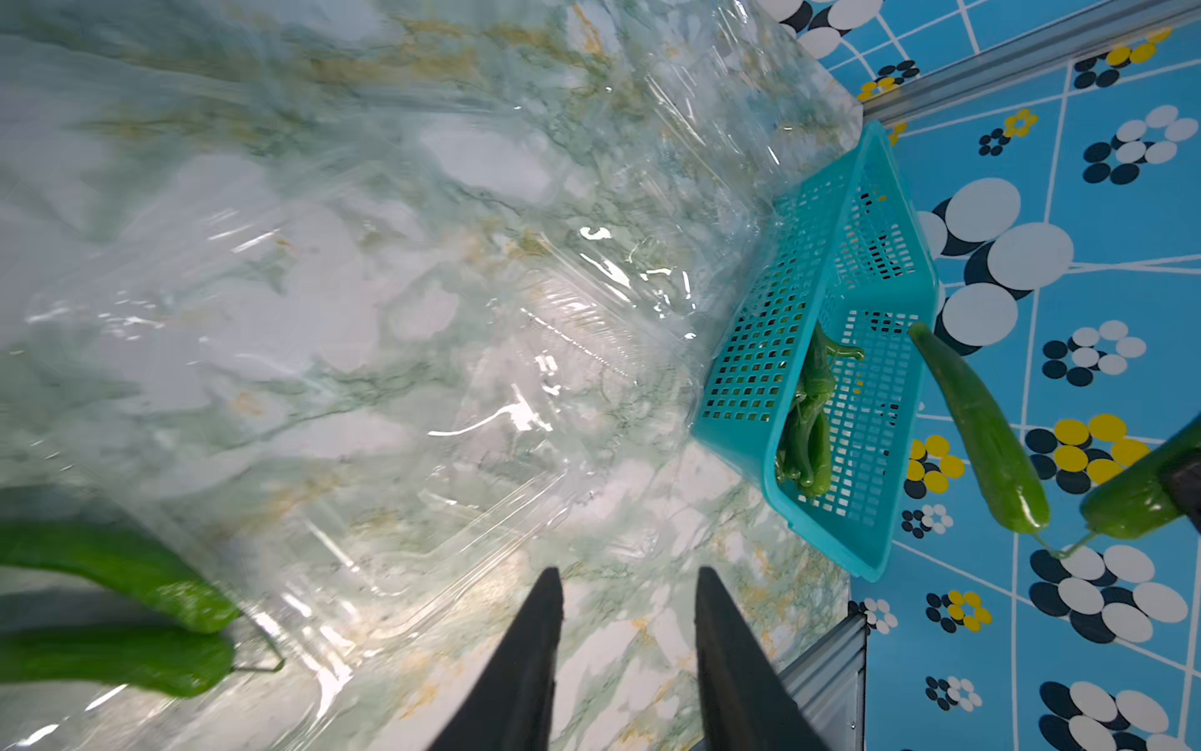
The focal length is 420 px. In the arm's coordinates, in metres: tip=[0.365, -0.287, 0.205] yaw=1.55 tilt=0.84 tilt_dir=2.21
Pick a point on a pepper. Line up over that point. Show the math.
Pepper: pixel (144, 561)
Where the gripper would land: (399, 452)
Offset right in the picture: about -0.092 m
Offset up in the picture: about -0.022 m
Picture right, in the arm's axes = (cos(yaw), sin(yaw)) = (cos(1.55), sin(1.55)) = (0.021, 1.000)
Picture up, in the arm's axes = (-sin(yaw), cos(yaw)) = (-1.000, 0.021)
Move = offset right * picture right + offset up * picture up = -0.092 * (0.021, 1.000) + (-0.022) * (-1.000, 0.021) = (0.020, -0.092) m
New position = tip + move = (0.365, -0.287) + (0.020, -0.092) = (0.385, -0.379) m
Length of the move = sqrt(0.020^2 + (-0.092)^2) = 0.094 m
Lined up before moving (within 0.02 m)? 0.094 >= 0.02, so no
